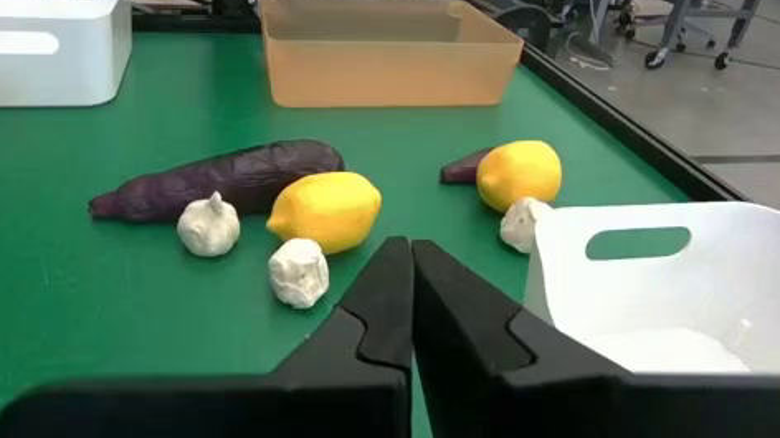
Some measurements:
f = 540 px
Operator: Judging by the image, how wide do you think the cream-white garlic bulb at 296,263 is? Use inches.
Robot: 1.3 in
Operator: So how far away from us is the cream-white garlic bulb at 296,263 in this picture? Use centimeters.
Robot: 27.6 cm
